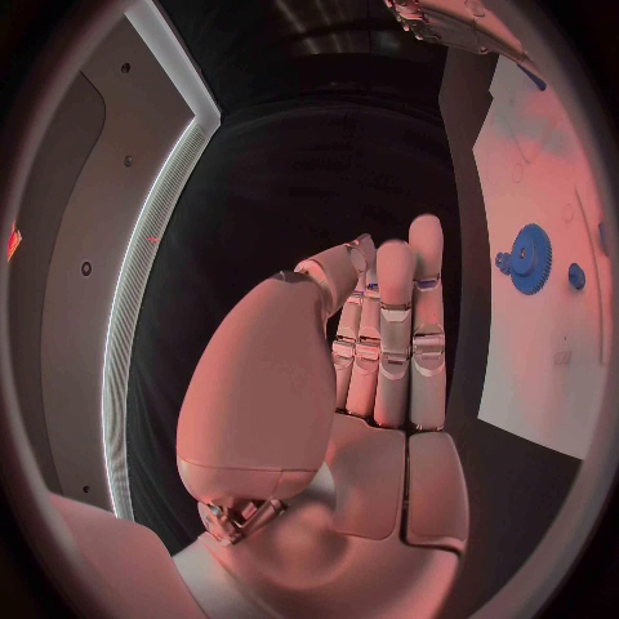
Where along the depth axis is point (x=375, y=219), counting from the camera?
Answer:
0.63 m
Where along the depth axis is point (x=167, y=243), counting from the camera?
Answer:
1.08 m
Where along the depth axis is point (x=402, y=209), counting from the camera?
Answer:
0.61 m
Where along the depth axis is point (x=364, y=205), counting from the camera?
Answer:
0.66 m
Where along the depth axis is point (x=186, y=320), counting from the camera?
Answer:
0.84 m
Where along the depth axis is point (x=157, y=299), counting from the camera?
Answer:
0.98 m
